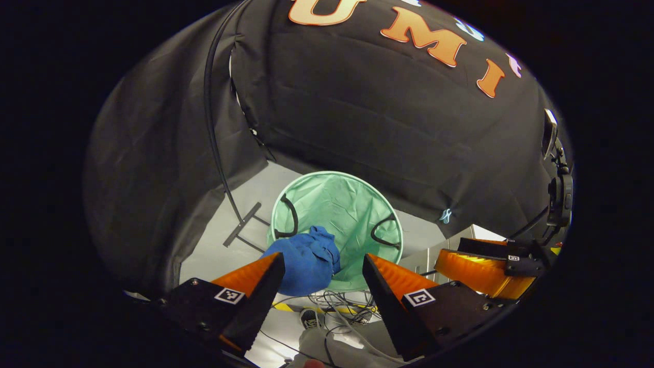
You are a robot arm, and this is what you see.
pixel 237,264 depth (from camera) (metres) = 0.499
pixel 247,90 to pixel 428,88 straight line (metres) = 0.835
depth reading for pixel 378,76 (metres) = 0.490
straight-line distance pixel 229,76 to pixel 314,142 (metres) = 0.584
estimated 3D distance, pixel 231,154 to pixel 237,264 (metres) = 0.576
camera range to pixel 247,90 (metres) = 0.639
